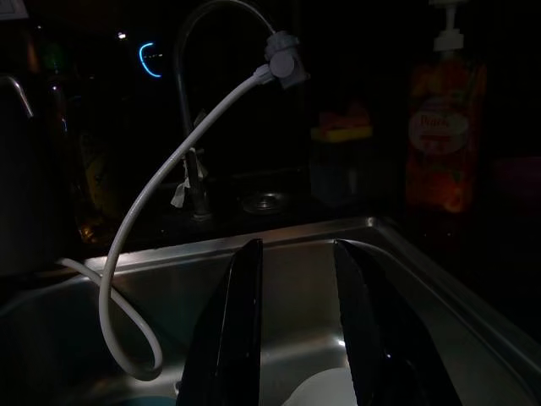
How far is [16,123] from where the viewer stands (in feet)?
1.296

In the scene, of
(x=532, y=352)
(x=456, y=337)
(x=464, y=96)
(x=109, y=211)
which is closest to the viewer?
(x=532, y=352)

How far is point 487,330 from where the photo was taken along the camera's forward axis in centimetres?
29.5

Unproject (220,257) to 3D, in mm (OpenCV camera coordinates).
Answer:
(-69, 88, 492)

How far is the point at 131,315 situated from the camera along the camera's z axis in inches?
18.19

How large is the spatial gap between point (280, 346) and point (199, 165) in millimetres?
298

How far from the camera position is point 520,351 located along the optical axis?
0.264 meters

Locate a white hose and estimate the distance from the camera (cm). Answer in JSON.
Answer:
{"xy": [122, 234], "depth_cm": 36.8}

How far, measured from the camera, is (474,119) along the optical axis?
425 mm

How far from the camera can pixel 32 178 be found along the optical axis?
16.43 inches

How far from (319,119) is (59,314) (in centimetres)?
46.1

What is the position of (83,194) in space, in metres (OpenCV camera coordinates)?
(-0.254, -0.003, 0.469)

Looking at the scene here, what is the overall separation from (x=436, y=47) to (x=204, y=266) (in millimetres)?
426

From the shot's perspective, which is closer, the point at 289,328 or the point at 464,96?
the point at 464,96

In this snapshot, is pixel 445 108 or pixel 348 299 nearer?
pixel 348 299

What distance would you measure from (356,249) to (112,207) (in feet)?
1.571

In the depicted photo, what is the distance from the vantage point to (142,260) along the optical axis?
0.479 m

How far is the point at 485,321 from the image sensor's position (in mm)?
301
